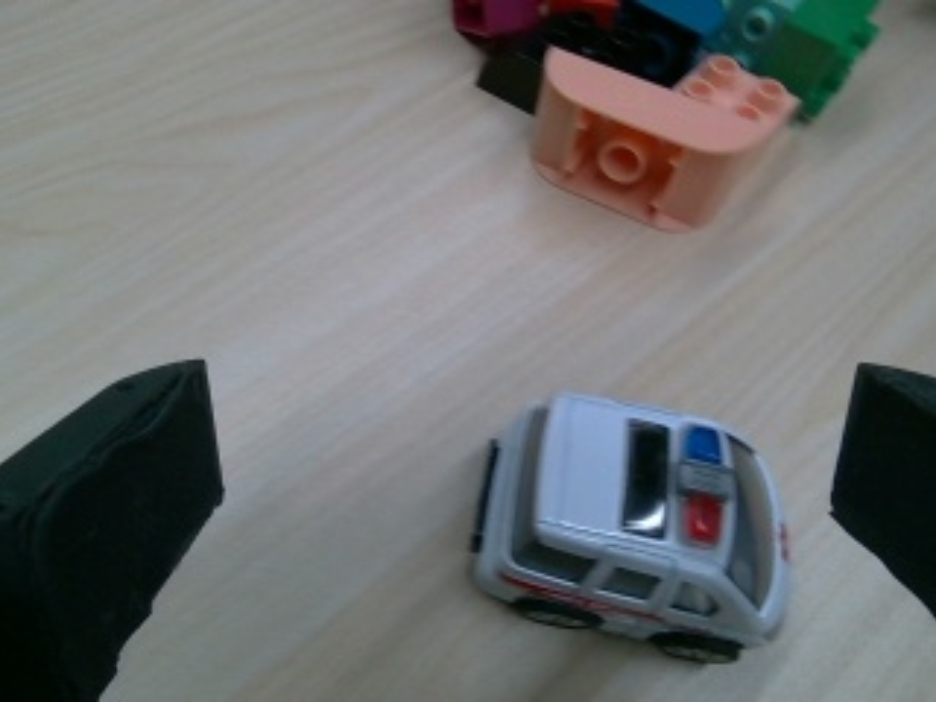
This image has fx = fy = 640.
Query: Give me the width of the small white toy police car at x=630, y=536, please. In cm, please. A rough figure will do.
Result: 6 cm.
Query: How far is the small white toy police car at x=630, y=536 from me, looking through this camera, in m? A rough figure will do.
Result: 0.11 m.
